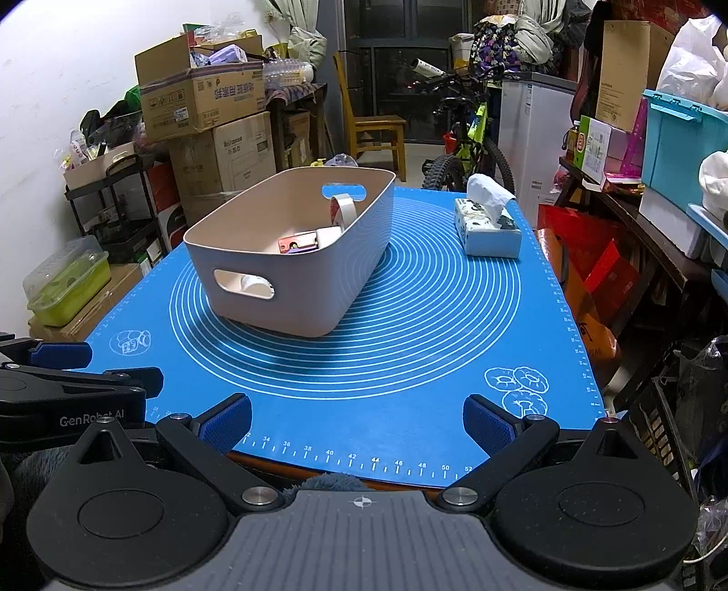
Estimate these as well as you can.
Prompt: Taking depth into account, what's the distance between the point at (423, 299) and the point at (500, 92)?
Options: 105 cm | 396 cm | 204 cm
Response: 204 cm

Prompt: distance camera the point at (192, 278)
Options: 106 cm | 51 cm
Response: 51 cm

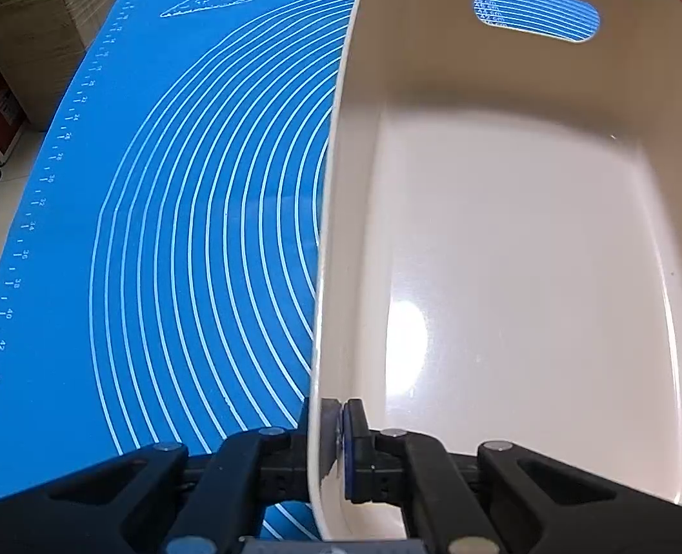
Prompt: Taking depth into account, what's the distance between the point at (431, 467) and the point at (351, 427)?
Options: 5 cm | 2 cm | 3 cm | 1 cm
Response: 3 cm

Prompt: distance camera the point at (280, 313)
Options: 50 cm | 24 cm
Response: 24 cm

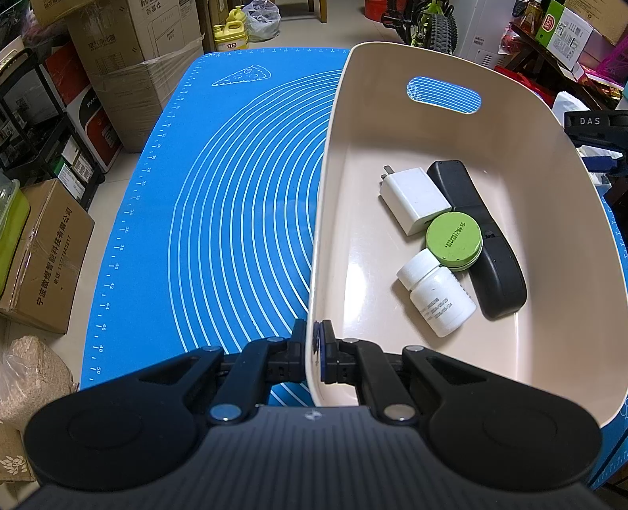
Prompt: Taking depth into account, what's the distance between the point at (495, 126) and the point at (155, 70)?
Options: 189 cm | 87 cm
Response: 87 cm

Prompt: distance camera the point at (495, 126)
Options: 39 cm | 26 cm | 11 cm | 17 cm
Response: 26 cm

